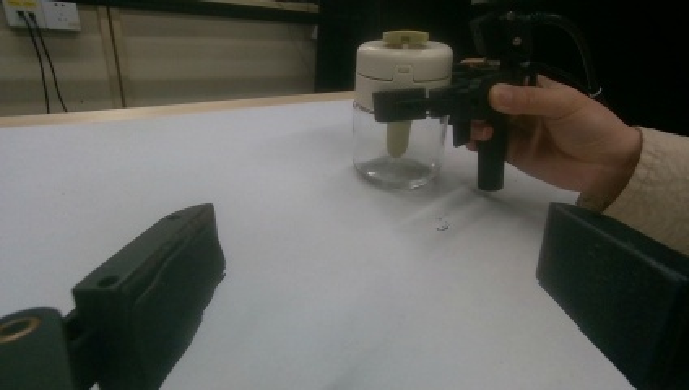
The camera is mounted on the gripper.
Query: How far into the scene is the jar near (403, 67), counting from the camera (cm)? Digits only.
Result: 27.8
Query: How far into the scene is point (325, 98), counting from the camera (cm)? Digits only.
Result: 63.8
Query: dist point (507, 236) to the jar near (403, 67) (cm)? Digits only.
Result: 16.3
Query: distance from camera to point (335, 304) (cm)? Digits only.
Result: 20.2
Query: Is distance camera to point (416, 228) smaller than 40 cm? (yes/no)
Result: Yes.
